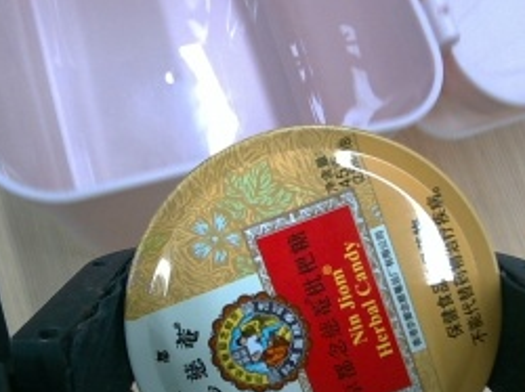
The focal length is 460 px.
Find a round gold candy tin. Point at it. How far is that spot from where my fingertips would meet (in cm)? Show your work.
Where the fingertips would meet: at (301, 282), depth ≈ 11.2 cm
Round gold candy tin: at (313, 309), depth ≈ 8.0 cm
Ahead = object depth − fingertip depth = 8.0 − 11.2 = -3.2 cm
Right of the fingertips ≈ 0.0 cm
Down from the fingertips ≈ 0.2 cm
Distance = √(ahead² + right² + down²) = √((-3.2)² + 0.0² + 0.2²) = 3.2 cm
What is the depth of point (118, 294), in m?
0.081
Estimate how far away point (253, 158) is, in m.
0.079
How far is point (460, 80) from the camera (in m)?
0.172
